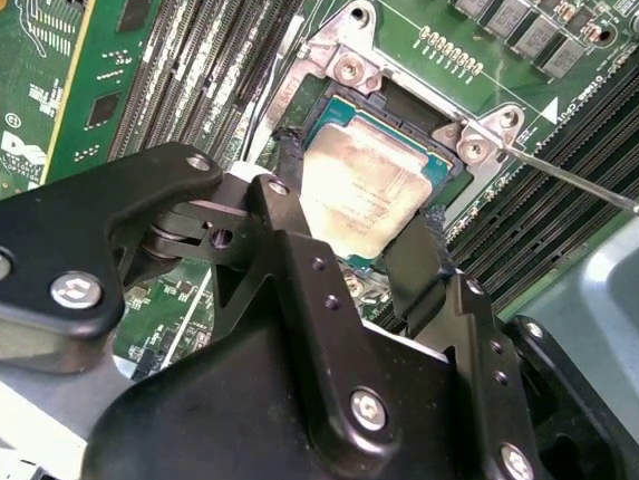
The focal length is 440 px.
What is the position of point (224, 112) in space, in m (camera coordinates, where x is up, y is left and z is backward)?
(0.040, 0.030, -0.139)

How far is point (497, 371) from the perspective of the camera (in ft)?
0.284

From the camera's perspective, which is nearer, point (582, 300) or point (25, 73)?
point (25, 73)

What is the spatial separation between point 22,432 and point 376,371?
49 millimetres

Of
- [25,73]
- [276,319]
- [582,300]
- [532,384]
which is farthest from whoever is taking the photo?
[582,300]

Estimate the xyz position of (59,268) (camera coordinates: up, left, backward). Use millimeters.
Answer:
(-4, 37, -63)

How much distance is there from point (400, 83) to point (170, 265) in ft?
0.267

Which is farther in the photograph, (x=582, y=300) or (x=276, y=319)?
(x=582, y=300)

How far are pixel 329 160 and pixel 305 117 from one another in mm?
15

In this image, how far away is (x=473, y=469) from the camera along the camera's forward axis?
0.217 ft

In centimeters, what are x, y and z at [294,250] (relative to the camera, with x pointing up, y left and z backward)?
(-0.2, 0.5, -8.5)

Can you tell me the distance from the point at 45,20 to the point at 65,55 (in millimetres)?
10

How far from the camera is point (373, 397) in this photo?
64 millimetres

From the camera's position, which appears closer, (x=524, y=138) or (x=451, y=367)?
(x=451, y=367)

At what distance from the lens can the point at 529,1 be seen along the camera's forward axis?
0.115 meters

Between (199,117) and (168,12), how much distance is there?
0.031 metres

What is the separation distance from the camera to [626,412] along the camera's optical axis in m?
0.131

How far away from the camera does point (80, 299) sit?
60 mm

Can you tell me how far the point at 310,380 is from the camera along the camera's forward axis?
0.214 feet

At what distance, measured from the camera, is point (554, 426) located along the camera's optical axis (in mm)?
97

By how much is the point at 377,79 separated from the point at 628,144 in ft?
0.273

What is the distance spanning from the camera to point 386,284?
175 mm

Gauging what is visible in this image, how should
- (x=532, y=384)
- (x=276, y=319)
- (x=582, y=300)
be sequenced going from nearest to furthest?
(x=276, y=319), (x=532, y=384), (x=582, y=300)
